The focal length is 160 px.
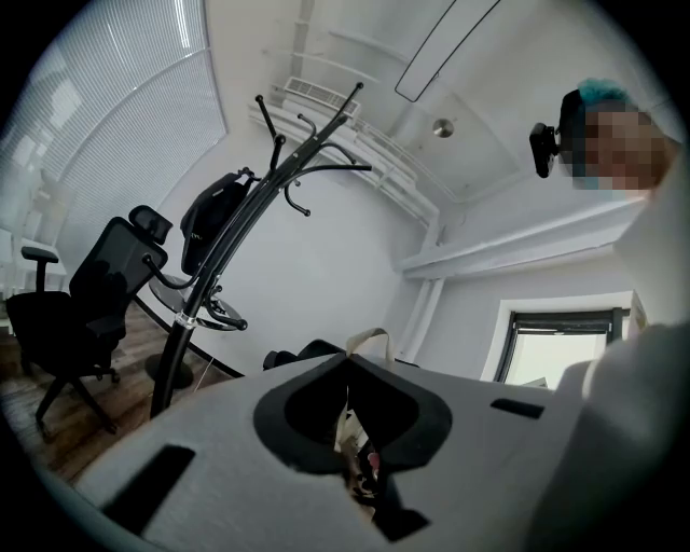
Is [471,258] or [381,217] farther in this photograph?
[381,217]

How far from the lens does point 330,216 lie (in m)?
1.909

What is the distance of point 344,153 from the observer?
52.1 cm

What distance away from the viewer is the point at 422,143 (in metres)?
1.549

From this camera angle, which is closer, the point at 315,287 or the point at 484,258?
the point at 484,258

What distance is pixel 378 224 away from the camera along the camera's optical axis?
207.0 centimetres

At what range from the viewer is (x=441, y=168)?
1.693 m

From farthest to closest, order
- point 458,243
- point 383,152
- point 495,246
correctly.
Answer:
point 383,152, point 458,243, point 495,246

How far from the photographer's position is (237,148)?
62.05 inches

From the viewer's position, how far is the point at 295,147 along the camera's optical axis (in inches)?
74.23

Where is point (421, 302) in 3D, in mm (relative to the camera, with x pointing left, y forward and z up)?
(-847, 1713, -316)

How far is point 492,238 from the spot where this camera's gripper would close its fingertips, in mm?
1303

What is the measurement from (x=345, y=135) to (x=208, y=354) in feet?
9.306

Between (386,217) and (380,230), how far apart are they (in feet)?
0.766

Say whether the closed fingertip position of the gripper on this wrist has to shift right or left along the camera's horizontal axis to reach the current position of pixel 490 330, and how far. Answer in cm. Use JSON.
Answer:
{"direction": "right", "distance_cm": 115.0}

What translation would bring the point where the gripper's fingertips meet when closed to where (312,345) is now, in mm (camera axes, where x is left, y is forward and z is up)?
(167, 625, -289)

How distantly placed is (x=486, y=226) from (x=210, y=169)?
3.217 m

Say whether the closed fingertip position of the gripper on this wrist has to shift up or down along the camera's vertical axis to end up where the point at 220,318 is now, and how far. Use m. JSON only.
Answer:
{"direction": "down", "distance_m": 0.033}

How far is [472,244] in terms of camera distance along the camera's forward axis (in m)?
1.049

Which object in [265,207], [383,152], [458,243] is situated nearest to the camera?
[265,207]

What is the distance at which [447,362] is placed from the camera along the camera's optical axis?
1.170 metres

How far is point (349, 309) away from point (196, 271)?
1648 mm

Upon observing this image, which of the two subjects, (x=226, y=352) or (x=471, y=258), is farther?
(x=226, y=352)

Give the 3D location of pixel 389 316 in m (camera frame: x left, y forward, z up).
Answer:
(-0.552, 1.950, -0.526)

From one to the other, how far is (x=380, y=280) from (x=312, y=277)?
822 mm

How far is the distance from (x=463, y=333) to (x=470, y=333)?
71 millimetres

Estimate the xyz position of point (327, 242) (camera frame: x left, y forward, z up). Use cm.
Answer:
(20.9, 185.6, 37.4)
